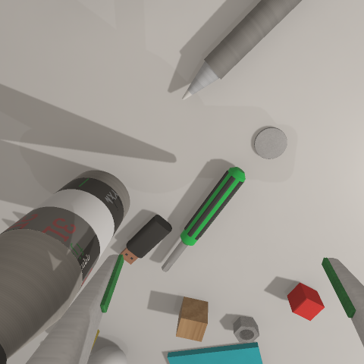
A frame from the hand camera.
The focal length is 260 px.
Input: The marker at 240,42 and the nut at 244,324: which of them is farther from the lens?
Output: the nut
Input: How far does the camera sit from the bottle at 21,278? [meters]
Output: 0.103 m
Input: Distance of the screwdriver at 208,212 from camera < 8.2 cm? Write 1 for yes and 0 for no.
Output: 0
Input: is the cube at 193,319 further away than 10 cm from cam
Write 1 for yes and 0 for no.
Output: 1
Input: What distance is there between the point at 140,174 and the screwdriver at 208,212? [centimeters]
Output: 5.5 cm
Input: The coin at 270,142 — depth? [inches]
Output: 6.6 in
